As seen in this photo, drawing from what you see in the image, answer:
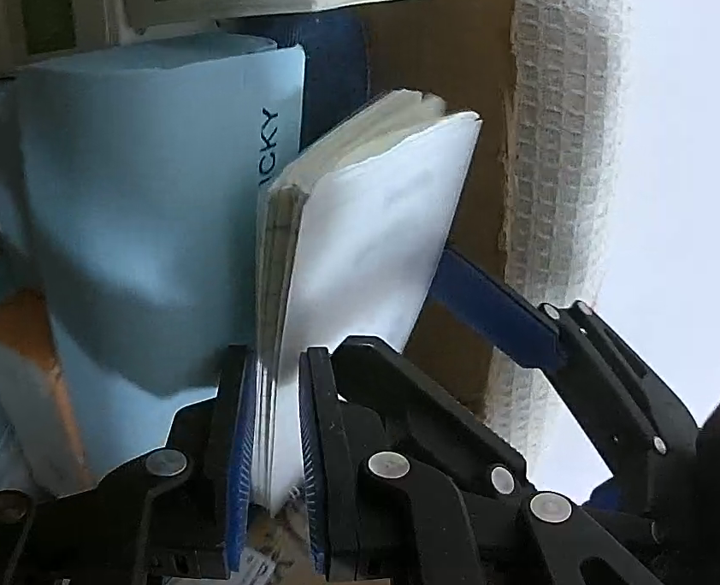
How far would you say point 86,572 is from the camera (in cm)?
5.1

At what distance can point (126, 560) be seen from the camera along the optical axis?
0.05m

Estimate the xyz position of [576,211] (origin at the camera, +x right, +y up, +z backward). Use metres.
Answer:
(0.100, 0.034, -0.226)

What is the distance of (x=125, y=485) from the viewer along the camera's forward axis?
68 millimetres

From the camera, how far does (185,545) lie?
64mm

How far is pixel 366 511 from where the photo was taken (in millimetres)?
71

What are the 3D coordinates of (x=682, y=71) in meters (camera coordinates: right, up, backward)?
(0.190, 0.116, -0.241)

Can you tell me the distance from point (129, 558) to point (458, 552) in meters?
0.04

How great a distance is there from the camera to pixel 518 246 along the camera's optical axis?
23.7cm

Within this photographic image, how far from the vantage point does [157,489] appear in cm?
6.9

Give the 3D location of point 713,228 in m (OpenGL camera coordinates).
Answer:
(0.243, 0.034, -0.299)

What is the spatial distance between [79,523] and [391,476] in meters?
0.04

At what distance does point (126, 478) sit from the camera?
0.230 ft

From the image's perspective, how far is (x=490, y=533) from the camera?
0.225 feet
